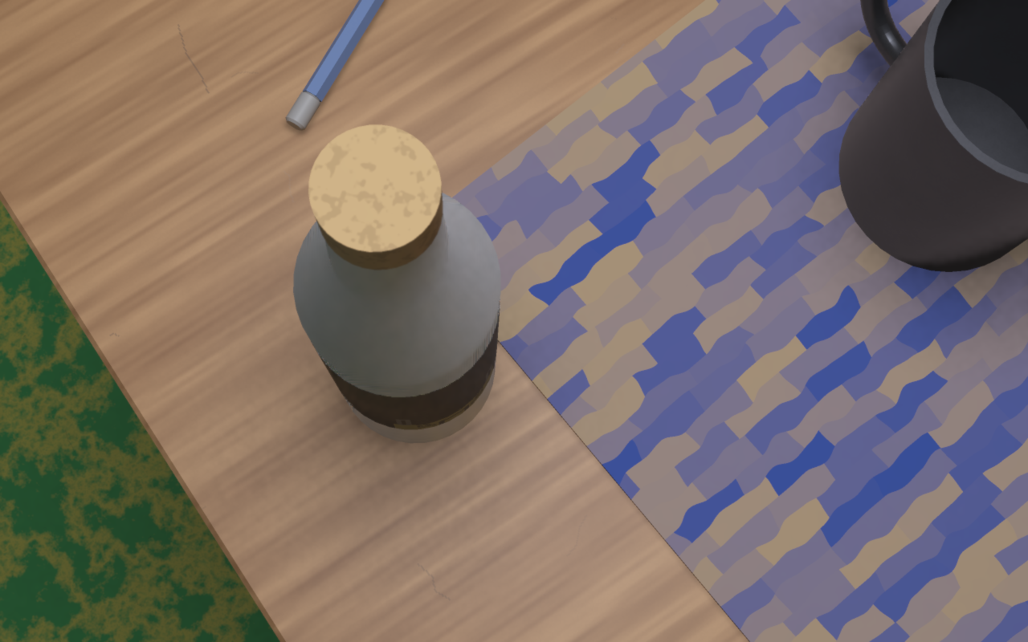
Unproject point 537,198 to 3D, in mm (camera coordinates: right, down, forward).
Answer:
(9, -48, 566)

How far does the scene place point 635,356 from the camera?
21.80 inches

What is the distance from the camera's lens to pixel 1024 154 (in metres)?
0.57

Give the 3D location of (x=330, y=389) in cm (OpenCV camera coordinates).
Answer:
(-7.0, 2.6, 55.0)

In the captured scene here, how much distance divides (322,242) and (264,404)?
175 millimetres

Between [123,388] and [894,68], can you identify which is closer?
[894,68]

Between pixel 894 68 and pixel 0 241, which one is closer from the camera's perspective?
pixel 894 68

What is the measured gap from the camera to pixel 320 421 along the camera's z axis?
21.56 inches

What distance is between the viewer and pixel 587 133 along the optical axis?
1.875ft

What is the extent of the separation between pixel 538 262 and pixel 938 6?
17.7 cm

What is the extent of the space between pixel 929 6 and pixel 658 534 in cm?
24.1

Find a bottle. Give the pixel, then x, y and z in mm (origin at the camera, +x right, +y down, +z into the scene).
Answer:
(397, 287), at (-29, -8, 360)

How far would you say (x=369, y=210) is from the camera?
0.33m

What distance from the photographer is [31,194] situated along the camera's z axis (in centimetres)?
56.3

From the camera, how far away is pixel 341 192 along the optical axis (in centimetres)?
32.6

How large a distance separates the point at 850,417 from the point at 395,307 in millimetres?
239

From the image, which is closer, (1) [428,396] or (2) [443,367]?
(2) [443,367]

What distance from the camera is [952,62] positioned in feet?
1.84
